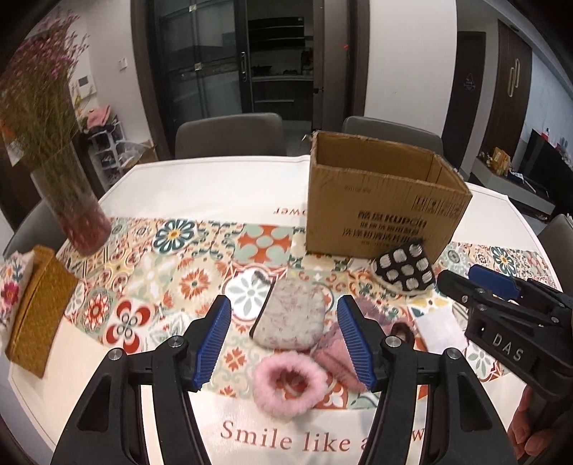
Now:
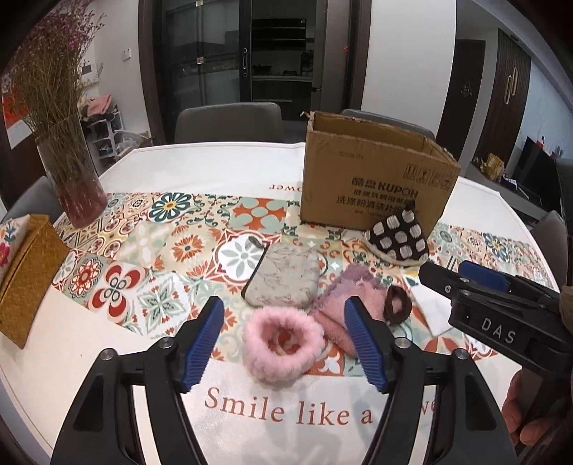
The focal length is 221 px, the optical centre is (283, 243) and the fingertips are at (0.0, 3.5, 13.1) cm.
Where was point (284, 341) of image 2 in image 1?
[291, 379]
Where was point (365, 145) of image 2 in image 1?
[372, 178]
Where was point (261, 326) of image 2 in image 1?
[269, 373]
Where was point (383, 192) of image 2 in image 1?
[390, 224]
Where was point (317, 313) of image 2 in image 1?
[322, 354]
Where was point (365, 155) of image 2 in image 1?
[372, 189]
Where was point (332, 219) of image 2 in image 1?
[339, 249]
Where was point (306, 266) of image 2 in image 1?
[312, 306]
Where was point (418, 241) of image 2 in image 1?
[425, 274]
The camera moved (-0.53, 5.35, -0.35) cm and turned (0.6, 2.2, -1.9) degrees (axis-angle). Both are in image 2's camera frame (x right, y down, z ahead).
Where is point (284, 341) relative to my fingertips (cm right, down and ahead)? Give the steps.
Same point in image 1: (291, 379)
Lens distortion: too large to triangulate
Estimated depth ≈ 22.2 cm
Right of the camera ≈ 0.1 cm
Down from the camera ≈ 10.6 cm
From the fingertips = (right, down, depth) - fingertips = (0.1, 10.6, 22.2) - (0.0, 3.5, 13.1) = (0.1, 7.1, 9.1) cm
Would the fingertips close on that exact spot? no
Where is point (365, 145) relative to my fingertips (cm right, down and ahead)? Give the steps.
Same point in image 1: (372, 178)
Lens distortion: too large to triangulate
Estimated depth ≈ 24.1 cm
Right of the camera ≈ 10.1 cm
Down from the camera ≈ -12.2 cm
From the fingertips = (right, down, depth) - fingertips = (10.1, -12.2, 24.1) - (0.0, 3.5, 13.1) = (10.1, -15.7, 11.0) cm
Would the fingertips close on that exact spot? no
